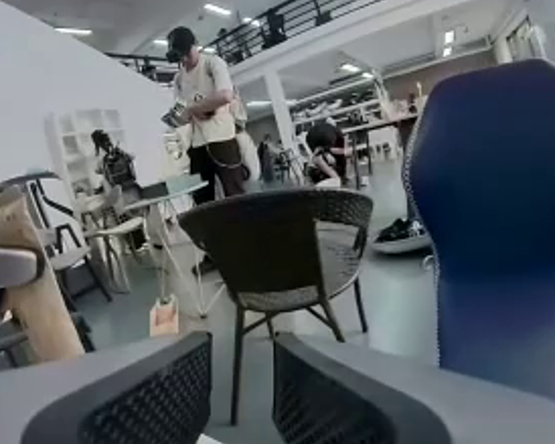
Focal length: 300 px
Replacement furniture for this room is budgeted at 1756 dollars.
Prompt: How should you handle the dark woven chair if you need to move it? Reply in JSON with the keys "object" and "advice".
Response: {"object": "dark woven chair", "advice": "Grip the frame firmly and move it slowly, keeping its legs clear of people and furniture."}

Prompt: What's the depth of the spot at x=523, y=167 in this frame? Reply in plain English.
Response: The distance from the camera to the spot at x=523, y=167 is 52 cm.

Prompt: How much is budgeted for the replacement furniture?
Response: The replacement furniture is budgeted at 1756 dollars.

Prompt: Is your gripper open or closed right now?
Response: It is open.

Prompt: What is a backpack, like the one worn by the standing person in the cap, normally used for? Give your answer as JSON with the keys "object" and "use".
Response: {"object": "backpack", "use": "carrying belongings on the back"}

Prompt: need distance the spot at x=47, y=315 to the spot at x=523, y=167
Reply in plain English.
Response: The distance separating the spot at x=47, y=315 and the spot at x=523, y=167 is roughly 74 cm.

